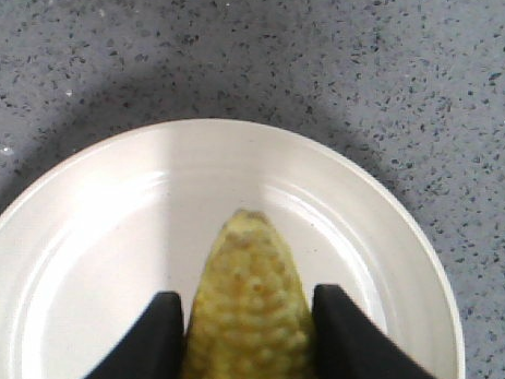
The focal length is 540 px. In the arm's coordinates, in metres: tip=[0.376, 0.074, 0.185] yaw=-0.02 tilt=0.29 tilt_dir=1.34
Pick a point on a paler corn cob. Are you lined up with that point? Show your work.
Paler corn cob: at (249, 355)
Where the gripper would land: (248, 319)
Offset right in the image ≈ -0.002 m
Offset up in the image ≈ 0.001 m
Image right, in the arm's axes = (cos(yaw), sin(yaw)) = (cos(-0.02), sin(-0.02)) = (1.000, -0.020)
Image up, in the arm's axes = (-sin(yaw), cos(yaw)) = (0.020, 1.000)
Move = offset right × image right + offset up × image up = -0.002 × (1.000, -0.020) + 0.001 × (0.020, 1.000) = (-0.002, 0.001) m
Goal = tip + move = (0.376, 0.074) + (-0.002, 0.001) = (0.374, 0.075) m
Distance to move = √((-0.002)² + 0.001²) = 0.002 m
Lined up (within 0.02 m)? 0.002 < 0.02, so yes
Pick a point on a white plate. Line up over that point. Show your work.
White plate: at (62, 267)
Where the gripper would land: (248, 319)
Offset right in the image ≈ -0.066 m
Offset up in the image ≈ -0.013 m, after correcting for the viewing angle (in raw pixels, the point is above the landing spot)
Image right, in the arm's axes = (cos(yaw), sin(yaw)) = (cos(-0.02), sin(-0.02)) = (1.000, -0.020)
Image up, in the arm's axes = (-sin(yaw), cos(yaw)) = (0.020, 1.000)
Move = offset right × image right + offset up × image up = -0.066 × (1.000, -0.020) + (-0.013) × (0.020, 1.000) = (-0.066, -0.012) m
Goal = tip + move = (0.376, 0.074) + (-0.066, -0.012) = (0.310, 0.062) m
Distance to move = √((-0.066)² + (-0.012)²) = 0.067 m
Lined up before the move (within 0.02 m)? 0.067 ≥ 0.02, so no
